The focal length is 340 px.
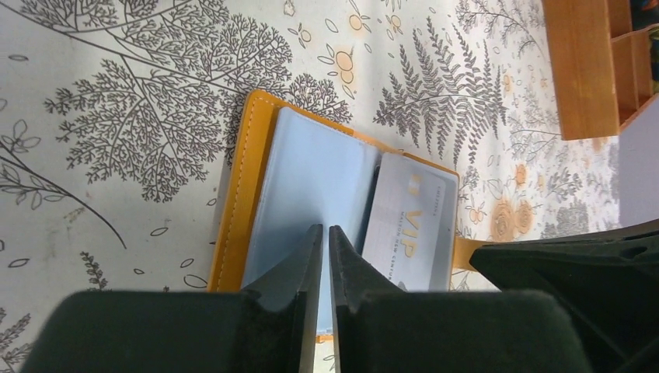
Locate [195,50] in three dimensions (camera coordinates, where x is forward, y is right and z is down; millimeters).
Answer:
(126, -52, -53)

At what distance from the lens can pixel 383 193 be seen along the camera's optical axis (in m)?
0.172

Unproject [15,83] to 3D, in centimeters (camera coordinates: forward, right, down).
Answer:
(9.6, -9.1, -3.1)

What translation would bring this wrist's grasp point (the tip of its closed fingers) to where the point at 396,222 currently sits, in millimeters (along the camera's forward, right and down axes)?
(28, 37, -1)

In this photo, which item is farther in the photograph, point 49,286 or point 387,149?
point 387,149

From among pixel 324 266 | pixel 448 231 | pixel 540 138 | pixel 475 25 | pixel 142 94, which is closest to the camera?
pixel 142 94

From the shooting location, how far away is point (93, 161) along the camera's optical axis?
0.350 feet

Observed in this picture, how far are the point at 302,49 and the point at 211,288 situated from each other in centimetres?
11.2

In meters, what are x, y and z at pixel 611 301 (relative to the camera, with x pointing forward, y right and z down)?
(0.141, 0.119, 0.048)

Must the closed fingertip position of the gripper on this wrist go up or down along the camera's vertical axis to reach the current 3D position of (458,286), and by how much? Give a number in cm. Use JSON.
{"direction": "down", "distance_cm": 4.9}

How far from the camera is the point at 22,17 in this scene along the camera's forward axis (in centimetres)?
9.7

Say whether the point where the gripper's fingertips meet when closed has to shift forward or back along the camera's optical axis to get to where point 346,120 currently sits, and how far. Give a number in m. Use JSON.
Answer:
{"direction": "forward", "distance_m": 0.023}

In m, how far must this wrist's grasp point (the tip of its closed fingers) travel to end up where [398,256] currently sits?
0.050

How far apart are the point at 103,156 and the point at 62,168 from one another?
0.011 metres

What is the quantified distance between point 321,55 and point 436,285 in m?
0.144

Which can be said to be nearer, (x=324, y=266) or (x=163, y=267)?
(x=163, y=267)

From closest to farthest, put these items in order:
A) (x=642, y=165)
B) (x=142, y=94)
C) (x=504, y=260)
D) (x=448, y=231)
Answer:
1. (x=142, y=94)
2. (x=504, y=260)
3. (x=448, y=231)
4. (x=642, y=165)

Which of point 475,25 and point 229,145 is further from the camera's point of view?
point 475,25

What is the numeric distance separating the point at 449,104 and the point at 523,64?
13.1 cm

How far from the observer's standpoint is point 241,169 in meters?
0.133

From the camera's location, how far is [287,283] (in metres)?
0.083

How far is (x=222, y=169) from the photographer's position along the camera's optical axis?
0.435 ft

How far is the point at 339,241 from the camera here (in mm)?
122

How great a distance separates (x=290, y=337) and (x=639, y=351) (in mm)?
152

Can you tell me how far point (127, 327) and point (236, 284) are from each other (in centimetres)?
10.5

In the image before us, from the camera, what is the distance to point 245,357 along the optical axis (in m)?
0.042

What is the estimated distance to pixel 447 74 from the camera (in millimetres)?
228
